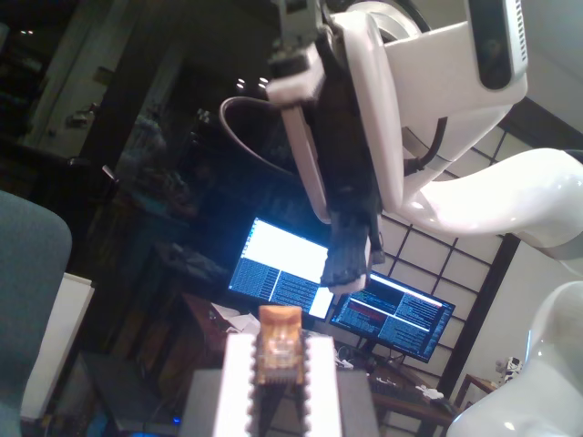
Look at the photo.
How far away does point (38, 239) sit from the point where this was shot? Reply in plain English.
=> Looking through the camera, point (38, 239) is about 1.37 meters away.
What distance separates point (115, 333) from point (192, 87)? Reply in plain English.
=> The actual distance between point (115, 333) and point (192, 87) is close to 1.08 meters.
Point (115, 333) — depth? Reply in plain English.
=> Measured from the camera, point (115, 333) is 2.36 meters away.
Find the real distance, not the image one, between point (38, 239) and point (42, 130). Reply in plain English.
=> The distance from point (38, 239) to point (42, 130) is 1.08 meters.
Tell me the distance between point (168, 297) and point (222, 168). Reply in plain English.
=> Point (168, 297) and point (222, 168) sit about 0.60 meters from each other.
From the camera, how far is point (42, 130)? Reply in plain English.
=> From where the picture was taken, point (42, 130) is about 2.28 meters away.
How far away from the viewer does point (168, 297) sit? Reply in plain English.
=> From where the picture was taken, point (168, 297) is about 2.40 meters away.
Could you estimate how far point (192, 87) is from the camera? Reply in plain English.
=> The distance from the camera to point (192, 87) comes out to 2.32 meters.
